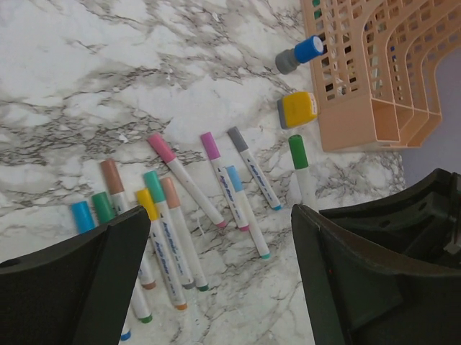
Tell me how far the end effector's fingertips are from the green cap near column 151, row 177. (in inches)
The fingertips are 5.5 inches from the green cap near column 151, row 177.
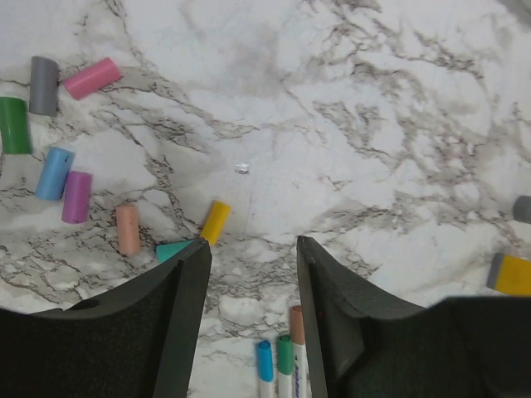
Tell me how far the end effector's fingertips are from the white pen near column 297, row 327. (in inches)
The fingertips are 6.0 inches from the white pen near column 297, row 327.
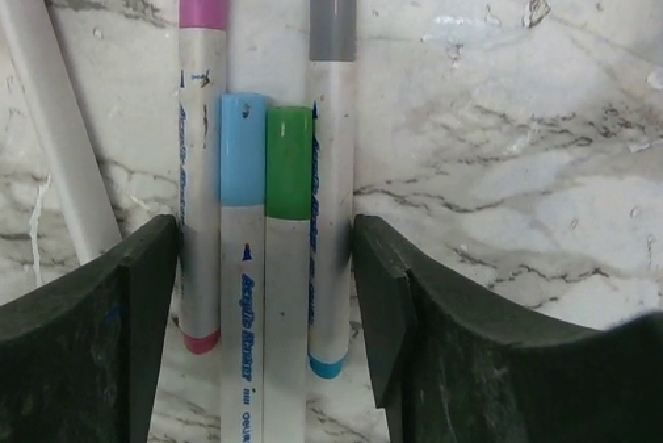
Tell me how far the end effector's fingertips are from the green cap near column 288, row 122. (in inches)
The fingertips are 1.2 inches from the green cap near column 288, row 122.
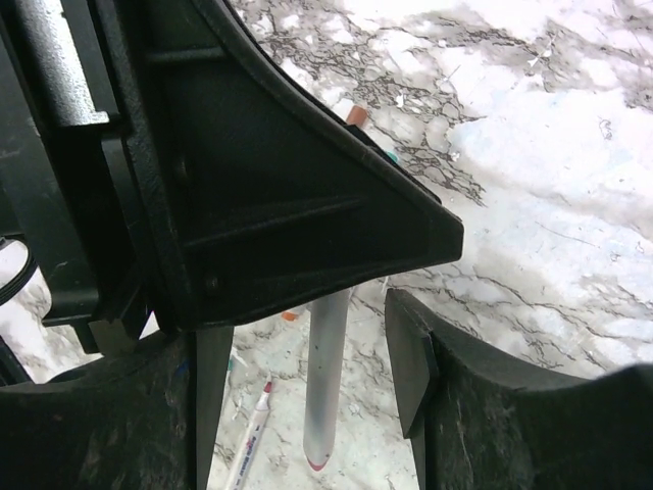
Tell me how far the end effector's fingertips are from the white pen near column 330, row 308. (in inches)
The fingertips are 0.5 inches from the white pen near column 330, row 308.
